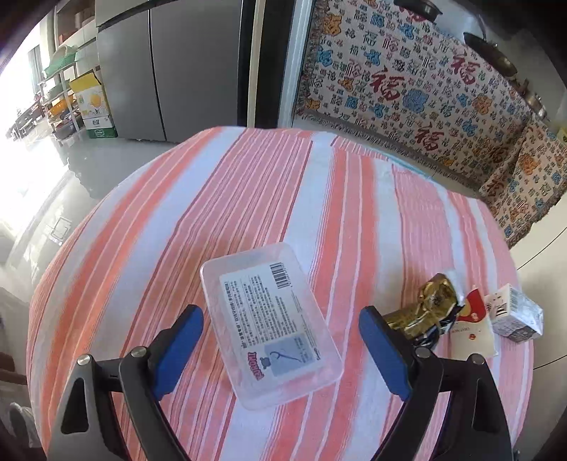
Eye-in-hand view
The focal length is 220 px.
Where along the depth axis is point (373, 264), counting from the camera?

Roughly 17.2cm.

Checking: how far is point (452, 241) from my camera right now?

Roughly 20.3cm.

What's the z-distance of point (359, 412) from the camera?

Roughly 11.2cm.

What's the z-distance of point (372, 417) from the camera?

Roughly 10.9cm.

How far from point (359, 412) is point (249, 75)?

Roughly 88.0cm.

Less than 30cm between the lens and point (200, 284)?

Yes.

